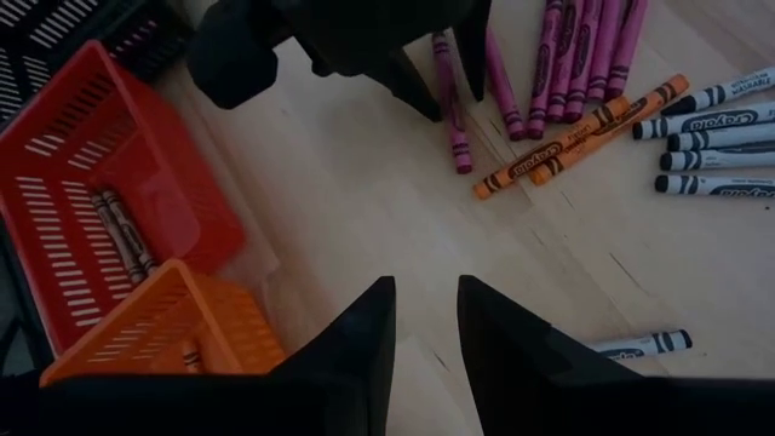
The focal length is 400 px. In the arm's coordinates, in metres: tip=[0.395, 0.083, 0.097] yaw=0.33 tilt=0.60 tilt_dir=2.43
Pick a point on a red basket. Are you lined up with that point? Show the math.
Red basket: at (73, 133)
Where the gripper would land, going straight down: (474, 283)
Error right in the picture: about -0.259 m
Error up in the picture: about 0.097 m
Picture right, in the arm's axes = (cos(yaw), sin(yaw)) = (cos(0.33), sin(0.33)) = (0.946, 0.324)
Picture up, in the arm's axes = (-sin(yaw), cos(yaw)) = (-0.324, 0.946)
Move = error right * picture right + error up * picture up = -0.259 * (0.946, 0.324) + 0.097 * (-0.324, 0.946) = (-0.276, 0.008) m
New position = tip + move = (0.395, 0.083) + (-0.276, 0.008) = (0.119, 0.091) m
Length of the move = sqrt((-0.276)^2 + 0.008^2) = 0.276 m
Lined up (within 0.02 m)? 0.276 >= 0.02, so no
